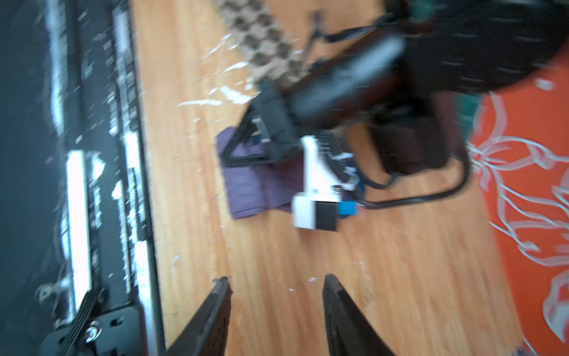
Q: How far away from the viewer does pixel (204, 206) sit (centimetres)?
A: 23.5
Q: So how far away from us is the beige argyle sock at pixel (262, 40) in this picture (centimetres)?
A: 29.3
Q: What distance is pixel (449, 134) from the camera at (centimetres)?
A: 17.7
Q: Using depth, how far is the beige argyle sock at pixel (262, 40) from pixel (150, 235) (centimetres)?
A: 28.1
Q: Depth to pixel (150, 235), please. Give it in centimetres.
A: 21.3
